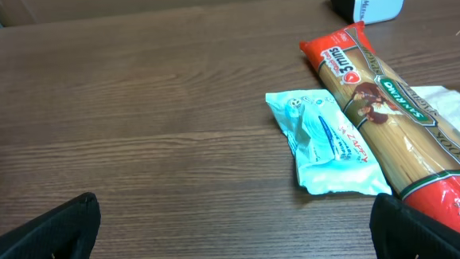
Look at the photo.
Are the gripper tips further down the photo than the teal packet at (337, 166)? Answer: yes
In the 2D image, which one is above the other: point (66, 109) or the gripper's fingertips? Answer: point (66, 109)
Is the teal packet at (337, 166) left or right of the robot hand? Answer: right
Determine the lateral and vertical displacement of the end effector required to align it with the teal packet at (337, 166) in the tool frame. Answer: right 98 mm, then down 71 mm
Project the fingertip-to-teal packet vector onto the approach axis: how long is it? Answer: 120 mm
